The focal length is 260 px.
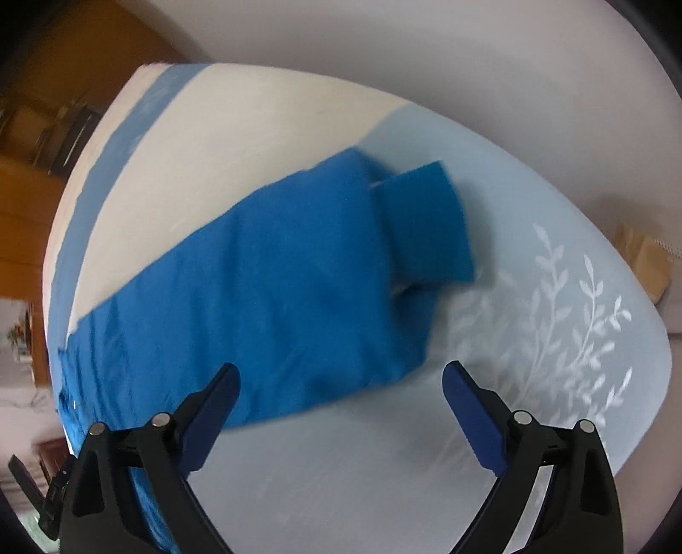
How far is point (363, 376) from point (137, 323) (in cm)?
19.7

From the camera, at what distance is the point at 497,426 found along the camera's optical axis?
6.2 cm

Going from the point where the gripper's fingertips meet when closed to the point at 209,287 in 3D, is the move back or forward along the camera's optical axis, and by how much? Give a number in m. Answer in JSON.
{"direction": "forward", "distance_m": 0.026}

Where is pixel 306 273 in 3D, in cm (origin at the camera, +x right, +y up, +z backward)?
(-1.8, 0.8, -13.0)

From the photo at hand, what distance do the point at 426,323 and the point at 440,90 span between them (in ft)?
0.517

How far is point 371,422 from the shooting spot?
0.124 m

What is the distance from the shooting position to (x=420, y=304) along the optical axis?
119 mm

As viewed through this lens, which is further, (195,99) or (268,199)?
(195,99)

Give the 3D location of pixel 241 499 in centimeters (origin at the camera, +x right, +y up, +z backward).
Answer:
(-7.9, -16.4, -14.4)

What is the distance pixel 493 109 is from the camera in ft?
0.407

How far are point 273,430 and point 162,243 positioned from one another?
181 millimetres

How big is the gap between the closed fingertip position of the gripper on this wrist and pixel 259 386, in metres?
0.054

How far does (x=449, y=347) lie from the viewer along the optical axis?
0.385ft

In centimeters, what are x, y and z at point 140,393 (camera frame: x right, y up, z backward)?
(-18.2, -9.3, -17.1)

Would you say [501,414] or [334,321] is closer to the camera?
[501,414]

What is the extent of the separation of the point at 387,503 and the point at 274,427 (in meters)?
0.084

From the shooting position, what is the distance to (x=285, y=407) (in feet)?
0.448

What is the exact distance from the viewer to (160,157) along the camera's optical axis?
21.5 centimetres

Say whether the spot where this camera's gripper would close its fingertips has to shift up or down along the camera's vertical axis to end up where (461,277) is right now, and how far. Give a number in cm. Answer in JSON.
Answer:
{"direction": "up", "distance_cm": 4.2}

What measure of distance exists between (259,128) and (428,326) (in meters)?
0.185

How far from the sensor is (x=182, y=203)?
18.7 cm

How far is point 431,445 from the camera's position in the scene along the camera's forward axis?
113 mm

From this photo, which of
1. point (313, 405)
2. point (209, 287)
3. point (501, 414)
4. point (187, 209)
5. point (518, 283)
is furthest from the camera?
point (187, 209)

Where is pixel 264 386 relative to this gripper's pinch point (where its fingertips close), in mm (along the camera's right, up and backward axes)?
(-46, -19, -10)

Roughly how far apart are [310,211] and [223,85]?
23.1cm

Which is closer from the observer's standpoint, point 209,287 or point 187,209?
point 209,287

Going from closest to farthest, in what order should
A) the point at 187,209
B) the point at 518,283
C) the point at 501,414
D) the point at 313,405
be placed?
1. the point at 501,414
2. the point at 518,283
3. the point at 313,405
4. the point at 187,209
